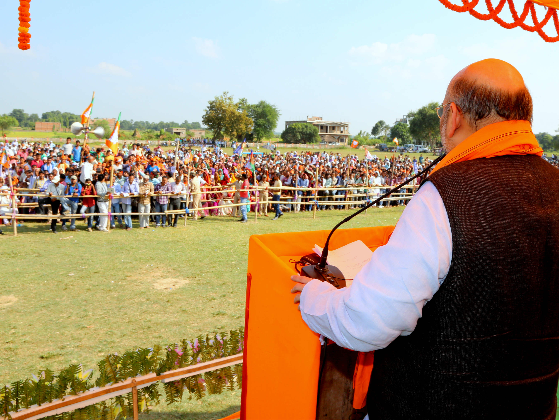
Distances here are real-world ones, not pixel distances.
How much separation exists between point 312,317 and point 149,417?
113 inches

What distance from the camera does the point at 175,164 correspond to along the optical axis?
46.4 feet

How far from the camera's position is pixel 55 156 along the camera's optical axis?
65.4 ft

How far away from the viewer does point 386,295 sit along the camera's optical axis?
0.98 m

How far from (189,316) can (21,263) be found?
4.14 m

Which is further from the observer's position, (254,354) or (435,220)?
(254,354)

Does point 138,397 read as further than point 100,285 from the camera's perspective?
No

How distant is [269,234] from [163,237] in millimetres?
9323

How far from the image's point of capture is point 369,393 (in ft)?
4.30

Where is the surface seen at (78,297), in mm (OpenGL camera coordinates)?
(-2930, -1270, -6326)

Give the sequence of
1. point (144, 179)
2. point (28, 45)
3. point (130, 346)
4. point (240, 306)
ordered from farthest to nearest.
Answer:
point (144, 179) → point (240, 306) → point (130, 346) → point (28, 45)

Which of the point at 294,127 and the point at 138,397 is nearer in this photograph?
the point at 138,397

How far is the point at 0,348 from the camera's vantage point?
4.80 metres

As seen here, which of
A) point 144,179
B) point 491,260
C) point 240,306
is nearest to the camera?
point 491,260

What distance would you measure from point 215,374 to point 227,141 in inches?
2249

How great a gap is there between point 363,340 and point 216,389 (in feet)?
7.45

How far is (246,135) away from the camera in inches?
1976

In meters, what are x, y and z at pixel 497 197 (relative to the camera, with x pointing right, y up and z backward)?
(0.52, 0.03, -0.98)

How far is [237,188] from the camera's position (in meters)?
13.7

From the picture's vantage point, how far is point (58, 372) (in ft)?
14.1

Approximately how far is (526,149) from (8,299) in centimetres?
701

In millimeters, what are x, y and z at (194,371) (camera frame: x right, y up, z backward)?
(-579, -1099, -2911)

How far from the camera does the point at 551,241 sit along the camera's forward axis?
3.34ft
